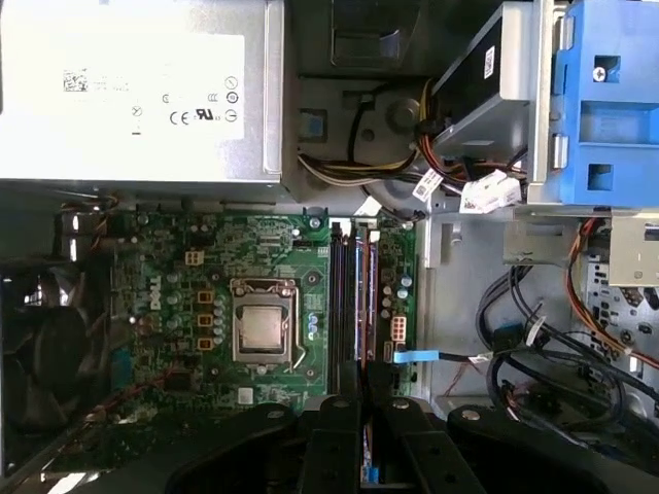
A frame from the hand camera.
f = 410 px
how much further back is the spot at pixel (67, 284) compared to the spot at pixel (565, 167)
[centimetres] Around 5.4 cm
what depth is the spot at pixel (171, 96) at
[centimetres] Around 16.8 cm
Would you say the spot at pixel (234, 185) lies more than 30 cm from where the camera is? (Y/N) N
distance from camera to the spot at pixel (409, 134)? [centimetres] Around 32.4 cm
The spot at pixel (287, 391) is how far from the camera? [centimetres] Around 32.3 cm
